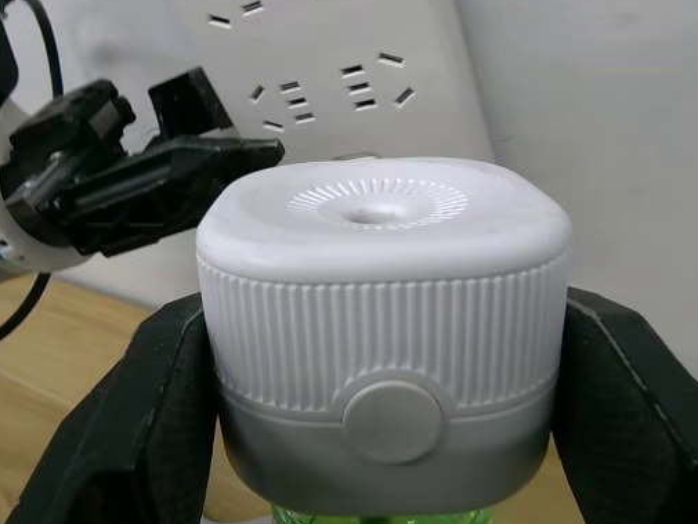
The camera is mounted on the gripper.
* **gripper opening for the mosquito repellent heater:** 5.0 centimetres
